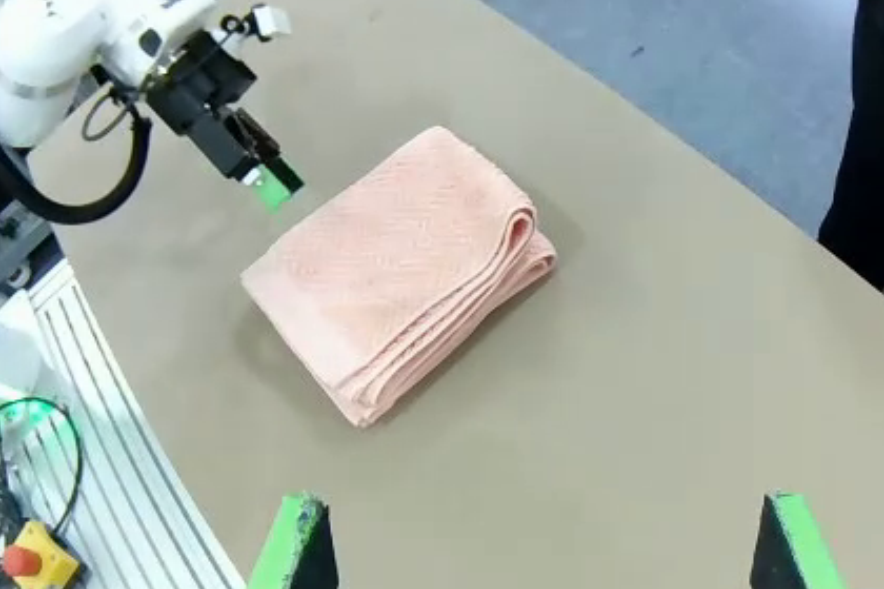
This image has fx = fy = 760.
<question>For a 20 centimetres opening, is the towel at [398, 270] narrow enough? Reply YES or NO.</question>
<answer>NO</answer>
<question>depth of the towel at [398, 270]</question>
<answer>Approx. 667 millimetres</answer>
